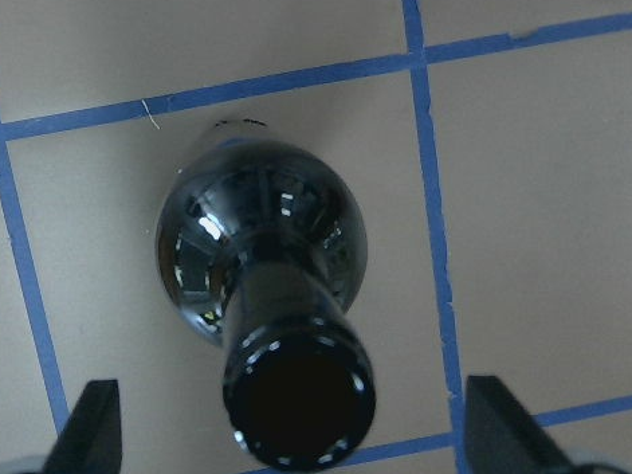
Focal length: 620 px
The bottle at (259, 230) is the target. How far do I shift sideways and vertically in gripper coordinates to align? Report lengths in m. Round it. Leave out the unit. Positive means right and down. [-0.01, -0.04]
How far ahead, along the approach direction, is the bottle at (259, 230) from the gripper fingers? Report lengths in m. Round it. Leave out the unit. 0.03
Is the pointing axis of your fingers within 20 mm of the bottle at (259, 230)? No.
